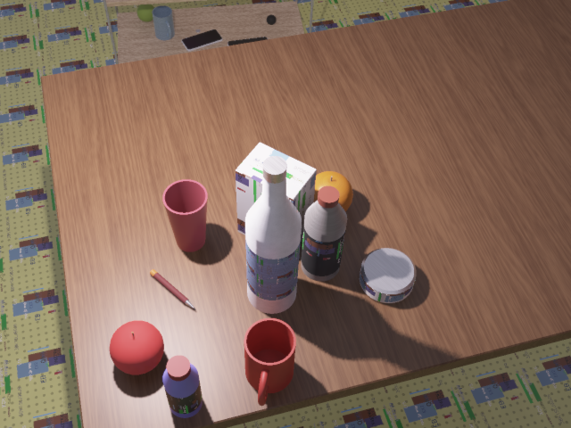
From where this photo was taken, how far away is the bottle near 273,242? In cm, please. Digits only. 96.3
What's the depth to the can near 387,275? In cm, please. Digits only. 111.8
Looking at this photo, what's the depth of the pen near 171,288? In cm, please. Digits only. 112.3
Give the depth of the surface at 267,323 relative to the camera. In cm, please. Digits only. 100.8
